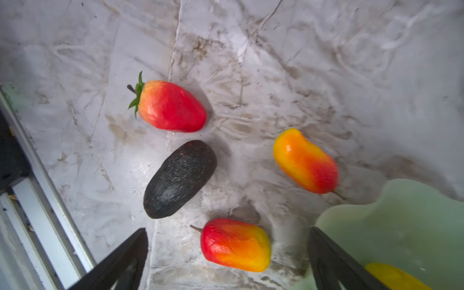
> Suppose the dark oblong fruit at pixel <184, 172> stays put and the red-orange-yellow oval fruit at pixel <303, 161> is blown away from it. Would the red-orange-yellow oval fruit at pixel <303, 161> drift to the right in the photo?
yes
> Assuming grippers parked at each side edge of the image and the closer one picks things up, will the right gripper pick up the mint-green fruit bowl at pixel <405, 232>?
yes
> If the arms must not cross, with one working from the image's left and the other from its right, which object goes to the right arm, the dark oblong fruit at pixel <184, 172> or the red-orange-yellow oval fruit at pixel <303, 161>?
the red-orange-yellow oval fruit
